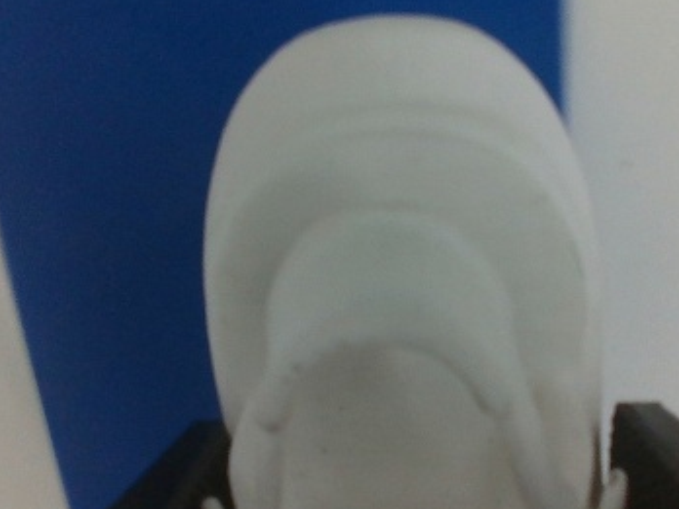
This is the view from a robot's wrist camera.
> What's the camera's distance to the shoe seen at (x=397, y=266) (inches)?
4.5 inches.
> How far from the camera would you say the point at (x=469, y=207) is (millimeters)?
134 millimeters.
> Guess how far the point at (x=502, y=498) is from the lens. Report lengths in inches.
4.4 inches.
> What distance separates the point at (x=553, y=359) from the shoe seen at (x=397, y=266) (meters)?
0.048 meters.
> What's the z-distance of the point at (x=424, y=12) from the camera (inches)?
6.3 inches.
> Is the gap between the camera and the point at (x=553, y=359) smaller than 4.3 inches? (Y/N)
N.
